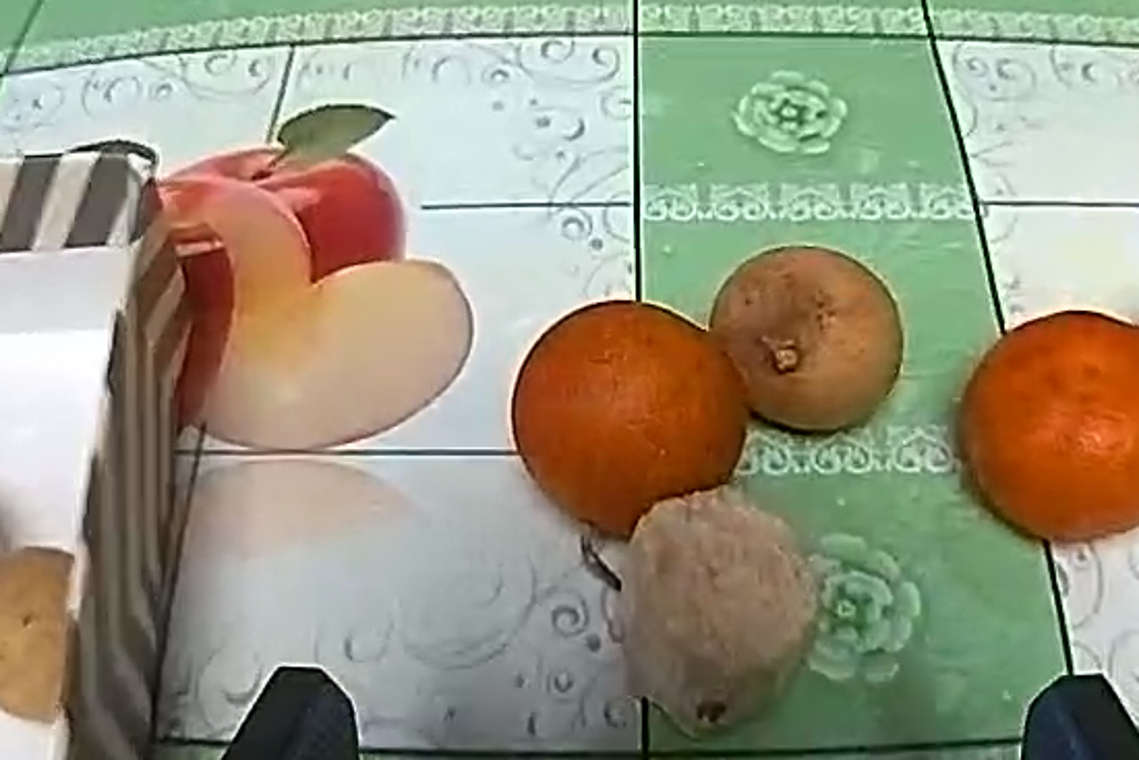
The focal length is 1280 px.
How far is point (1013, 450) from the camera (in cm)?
16.7
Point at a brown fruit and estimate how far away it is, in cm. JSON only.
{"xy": [802, 324], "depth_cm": 17.4}
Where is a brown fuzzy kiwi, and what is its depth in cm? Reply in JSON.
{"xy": [7, 614], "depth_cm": 14.3}
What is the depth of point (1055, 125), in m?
0.23
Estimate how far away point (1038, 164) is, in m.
0.22
